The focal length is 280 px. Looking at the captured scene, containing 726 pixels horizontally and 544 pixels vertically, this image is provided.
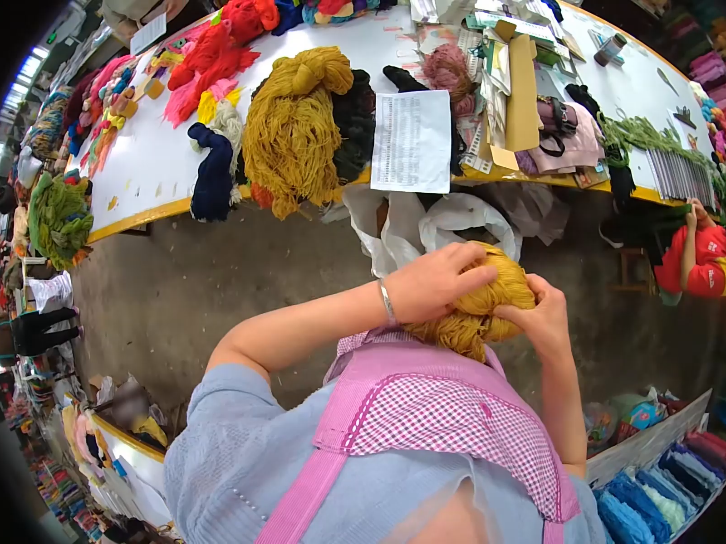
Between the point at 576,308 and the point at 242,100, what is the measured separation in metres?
1.916

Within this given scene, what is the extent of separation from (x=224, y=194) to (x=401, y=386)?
76.1 cm

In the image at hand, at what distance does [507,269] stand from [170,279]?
77.07 inches

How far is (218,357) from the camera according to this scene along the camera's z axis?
30.8cm

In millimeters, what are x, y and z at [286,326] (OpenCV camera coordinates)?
(-90, 63, 314)

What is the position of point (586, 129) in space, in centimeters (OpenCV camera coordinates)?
(66.0, -45.2, 56.0)

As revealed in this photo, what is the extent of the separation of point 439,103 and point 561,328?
630mm

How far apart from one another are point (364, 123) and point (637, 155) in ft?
3.610

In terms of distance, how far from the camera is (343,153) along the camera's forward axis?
24.62 inches

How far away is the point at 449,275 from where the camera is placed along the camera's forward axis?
1.008ft

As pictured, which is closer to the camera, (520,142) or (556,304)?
(556,304)

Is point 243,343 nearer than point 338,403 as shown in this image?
No

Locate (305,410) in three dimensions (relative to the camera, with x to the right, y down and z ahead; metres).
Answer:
(-0.048, 0.109, 0.199)

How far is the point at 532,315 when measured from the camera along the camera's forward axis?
0.994ft

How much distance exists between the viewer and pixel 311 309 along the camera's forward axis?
331 millimetres

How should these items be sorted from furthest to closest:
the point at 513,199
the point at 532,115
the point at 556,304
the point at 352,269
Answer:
the point at 352,269 → the point at 513,199 → the point at 532,115 → the point at 556,304

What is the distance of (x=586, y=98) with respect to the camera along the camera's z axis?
613 mm

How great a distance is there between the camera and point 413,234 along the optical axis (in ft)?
3.162

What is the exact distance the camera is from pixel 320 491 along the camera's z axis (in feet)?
0.483

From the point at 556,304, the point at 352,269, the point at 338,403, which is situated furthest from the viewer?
the point at 352,269

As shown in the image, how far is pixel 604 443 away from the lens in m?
1.023

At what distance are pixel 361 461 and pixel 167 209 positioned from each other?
3.435ft

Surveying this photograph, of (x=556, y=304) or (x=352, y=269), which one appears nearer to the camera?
(x=556, y=304)
